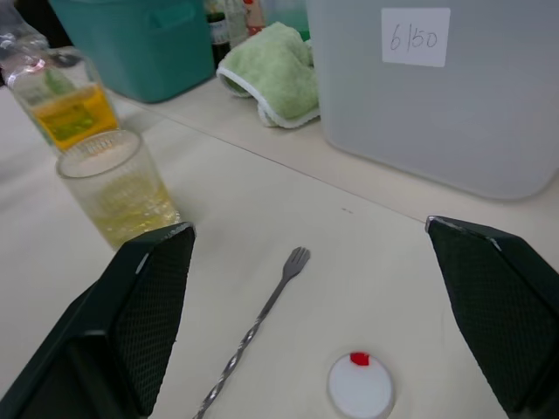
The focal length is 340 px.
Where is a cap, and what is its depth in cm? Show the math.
Pixel: (360, 384)
Opposite edges: (327, 385), (393, 385)
Span in pixels = 393 - 327 = 66 px
Physical span ≈ 3.6 cm
Depth = focal length × physical span / span in pixels = 340 × 3.6 / 66 = 18.5 cm
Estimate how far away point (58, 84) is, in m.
0.378
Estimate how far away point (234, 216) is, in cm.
32.6
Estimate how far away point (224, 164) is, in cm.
39.0
